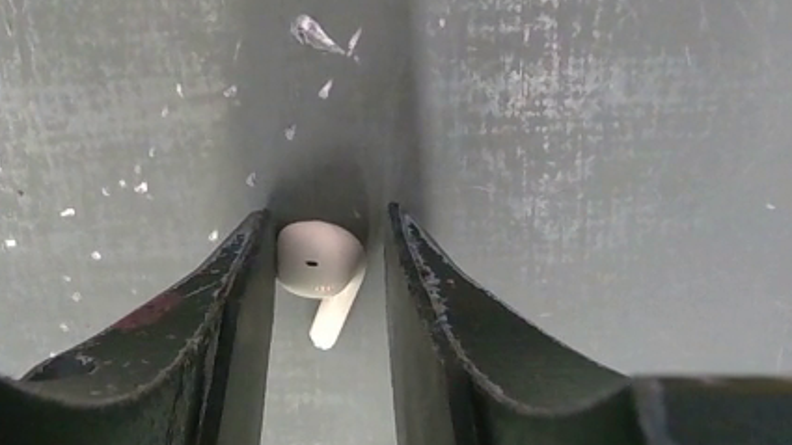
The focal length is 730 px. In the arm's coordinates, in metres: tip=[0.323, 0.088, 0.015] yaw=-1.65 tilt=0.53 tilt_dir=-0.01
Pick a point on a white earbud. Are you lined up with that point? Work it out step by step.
White earbud: pixel (321, 257)
Going straight down, the gripper lands at: (329, 224)
Gap right in the image: about -0.002 m
Gap up in the image: about -0.006 m
Image right, in the arm's axes = (cos(yaw), sin(yaw)) = (cos(-1.65), sin(-1.65)) = (-0.079, -0.997)
Image up, in the arm's axes = (-sin(yaw), cos(yaw)) = (0.997, -0.079)
Move = gap right * image right + gap up * image up = -0.002 * (-0.079, -0.997) + (-0.006) * (0.997, -0.079) = (-0.006, 0.002) m
Goal = tip + move = (0.323, 0.088) + (-0.006, 0.002) = (0.317, 0.090) m
Length of the move = sqrt((-0.006)^2 + 0.002^2) = 0.006 m
Lined up (within 0.02 m)? 0.006 < 0.02, so yes
